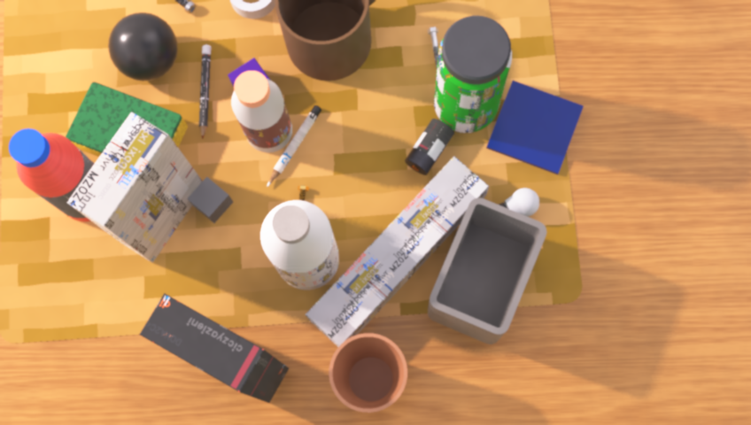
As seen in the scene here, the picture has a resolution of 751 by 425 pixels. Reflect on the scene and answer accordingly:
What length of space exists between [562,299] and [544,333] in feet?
0.12

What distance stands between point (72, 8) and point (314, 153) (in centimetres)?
29.7

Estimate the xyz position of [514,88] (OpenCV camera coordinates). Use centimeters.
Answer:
(13.8, -12.3, 100.5)

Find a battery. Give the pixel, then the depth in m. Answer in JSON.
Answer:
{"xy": [429, 146], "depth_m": 0.972}

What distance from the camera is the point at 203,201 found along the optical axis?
963 millimetres

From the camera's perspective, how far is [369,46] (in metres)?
1.01

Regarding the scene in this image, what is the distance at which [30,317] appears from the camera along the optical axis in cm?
97.0

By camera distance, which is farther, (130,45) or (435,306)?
(130,45)

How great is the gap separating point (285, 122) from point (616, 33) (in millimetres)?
348

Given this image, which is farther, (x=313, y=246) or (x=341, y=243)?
(x=341, y=243)

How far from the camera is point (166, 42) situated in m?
0.97

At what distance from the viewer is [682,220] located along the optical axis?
0.98 m

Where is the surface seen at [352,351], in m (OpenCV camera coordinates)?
(-0.020, 0.125, 0.908)

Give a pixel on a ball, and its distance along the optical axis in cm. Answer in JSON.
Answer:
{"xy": [143, 46], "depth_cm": 96.3}

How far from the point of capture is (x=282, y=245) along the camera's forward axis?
0.84m

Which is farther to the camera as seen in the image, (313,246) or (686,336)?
(686,336)

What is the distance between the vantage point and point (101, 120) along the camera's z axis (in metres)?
0.98

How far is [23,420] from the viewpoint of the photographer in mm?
949

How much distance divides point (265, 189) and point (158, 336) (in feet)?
0.81
